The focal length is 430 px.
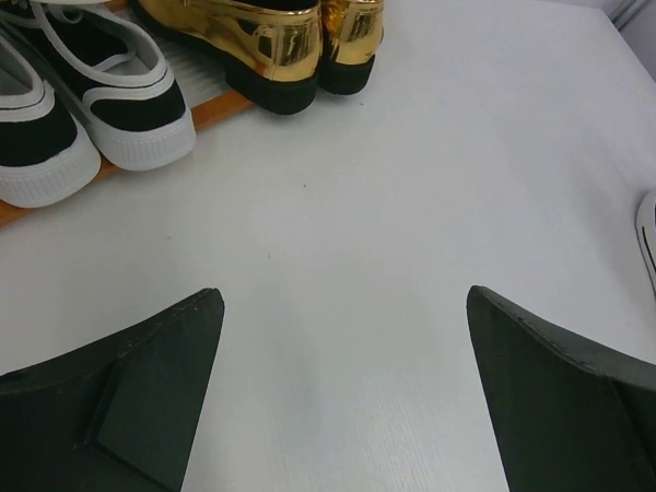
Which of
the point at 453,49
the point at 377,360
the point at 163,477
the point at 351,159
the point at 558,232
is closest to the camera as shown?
the point at 163,477

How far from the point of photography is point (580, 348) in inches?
3.46

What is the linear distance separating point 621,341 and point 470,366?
0.647 feet

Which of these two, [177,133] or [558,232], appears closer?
[177,133]

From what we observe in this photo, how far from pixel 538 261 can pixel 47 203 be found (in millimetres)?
469

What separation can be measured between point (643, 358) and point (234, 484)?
437mm

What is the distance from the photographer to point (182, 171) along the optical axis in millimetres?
399

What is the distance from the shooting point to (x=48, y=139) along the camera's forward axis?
0.287m

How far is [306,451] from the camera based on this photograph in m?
0.323

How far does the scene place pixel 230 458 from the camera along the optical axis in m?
0.307

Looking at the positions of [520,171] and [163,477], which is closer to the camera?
[163,477]

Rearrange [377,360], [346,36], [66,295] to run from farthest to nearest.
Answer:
1. [346,36]
2. [377,360]
3. [66,295]

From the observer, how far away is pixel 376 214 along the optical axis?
0.437 meters

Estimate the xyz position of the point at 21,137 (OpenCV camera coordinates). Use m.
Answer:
(-0.196, -0.070, 0.276)

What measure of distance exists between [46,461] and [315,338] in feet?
0.990

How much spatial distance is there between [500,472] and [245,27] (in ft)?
1.446

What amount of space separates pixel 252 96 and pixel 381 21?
147 mm

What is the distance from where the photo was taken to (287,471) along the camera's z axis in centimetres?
31.3

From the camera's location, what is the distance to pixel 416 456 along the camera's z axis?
342 millimetres

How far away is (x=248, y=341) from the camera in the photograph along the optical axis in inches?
13.67

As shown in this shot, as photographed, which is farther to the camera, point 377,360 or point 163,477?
point 377,360

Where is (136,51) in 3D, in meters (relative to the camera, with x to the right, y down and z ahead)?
(-0.148, -0.150, 0.330)

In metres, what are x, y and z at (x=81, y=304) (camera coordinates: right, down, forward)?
(-0.186, 0.044, 0.326)
